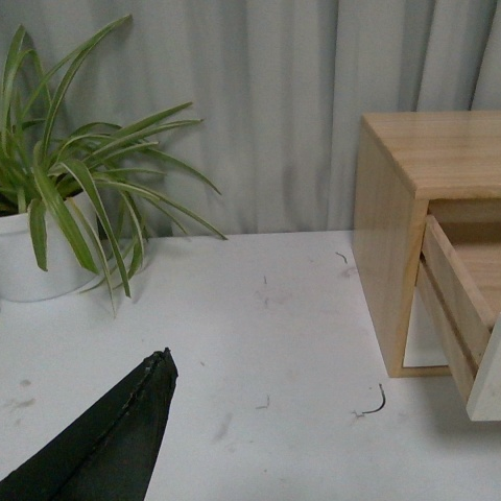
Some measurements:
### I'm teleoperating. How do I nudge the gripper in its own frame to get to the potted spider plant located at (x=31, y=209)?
left: 277 mm / down: 102 mm / forward: 317 mm

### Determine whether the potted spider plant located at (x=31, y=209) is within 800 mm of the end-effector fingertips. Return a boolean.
true

